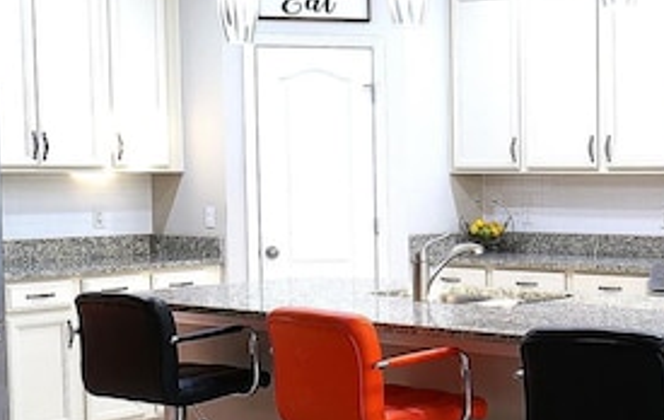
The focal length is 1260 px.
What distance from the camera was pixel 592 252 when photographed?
7054mm

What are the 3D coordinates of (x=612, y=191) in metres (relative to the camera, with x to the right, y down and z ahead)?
(1.58, -0.11, 7.01)

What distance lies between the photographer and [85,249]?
7.10 m

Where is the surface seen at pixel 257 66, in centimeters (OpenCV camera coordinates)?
(-39, -77, 696)

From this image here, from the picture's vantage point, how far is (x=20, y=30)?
6509mm

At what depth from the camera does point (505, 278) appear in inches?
268

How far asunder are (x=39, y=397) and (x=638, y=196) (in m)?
3.31

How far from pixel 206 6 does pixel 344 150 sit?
1.07m

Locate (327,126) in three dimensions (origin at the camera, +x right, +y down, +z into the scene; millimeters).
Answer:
(-20, -460, 7062)

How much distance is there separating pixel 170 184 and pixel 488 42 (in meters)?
1.98

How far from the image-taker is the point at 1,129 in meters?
6.45

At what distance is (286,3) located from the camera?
695 cm

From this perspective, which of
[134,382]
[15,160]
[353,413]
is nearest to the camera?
[353,413]

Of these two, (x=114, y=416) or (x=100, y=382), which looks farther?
(x=114, y=416)

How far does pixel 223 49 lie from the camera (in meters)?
6.93

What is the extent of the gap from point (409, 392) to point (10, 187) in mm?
3623

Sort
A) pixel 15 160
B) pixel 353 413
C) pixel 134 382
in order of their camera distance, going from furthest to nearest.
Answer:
pixel 15 160, pixel 134 382, pixel 353 413

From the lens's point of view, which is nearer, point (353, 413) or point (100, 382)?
point (353, 413)

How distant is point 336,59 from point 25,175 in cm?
175

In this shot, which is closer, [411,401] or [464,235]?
[411,401]

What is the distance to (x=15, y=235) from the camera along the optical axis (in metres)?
6.84

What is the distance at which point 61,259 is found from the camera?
6978 mm

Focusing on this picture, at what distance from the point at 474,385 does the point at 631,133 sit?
9.84 feet
